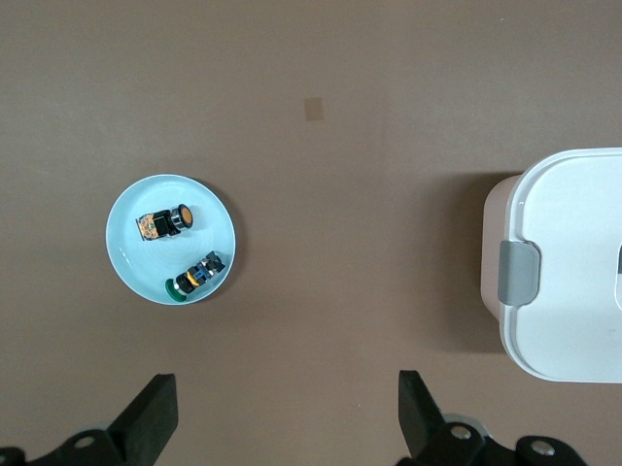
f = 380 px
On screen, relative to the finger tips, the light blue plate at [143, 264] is higher.
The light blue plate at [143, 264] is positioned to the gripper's left.
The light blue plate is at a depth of 54 centimetres.
